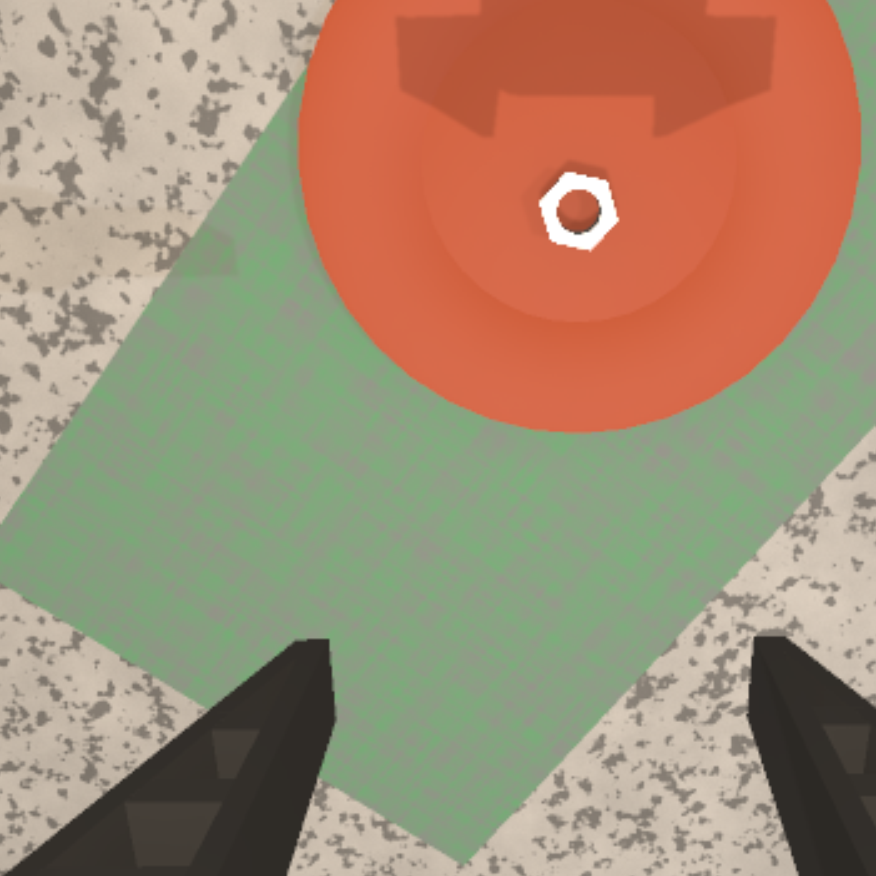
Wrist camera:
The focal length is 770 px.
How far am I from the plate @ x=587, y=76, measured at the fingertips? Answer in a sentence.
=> I estimate 30.2 centimeters.
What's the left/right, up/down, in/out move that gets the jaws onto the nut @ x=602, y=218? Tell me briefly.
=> Roughly 2.9 centimeters right, 4.0 centimeters up and 26.4 centimeters forward.
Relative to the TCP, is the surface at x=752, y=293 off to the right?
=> Yes.
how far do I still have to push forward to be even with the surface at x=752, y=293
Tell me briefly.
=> 27.2 centimeters in the pointing direction.
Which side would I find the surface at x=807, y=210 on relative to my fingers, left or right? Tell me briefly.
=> Right, that's it.
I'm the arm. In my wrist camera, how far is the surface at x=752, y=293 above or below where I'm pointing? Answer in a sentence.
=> Moving 0.3 centimeters up aligns it.
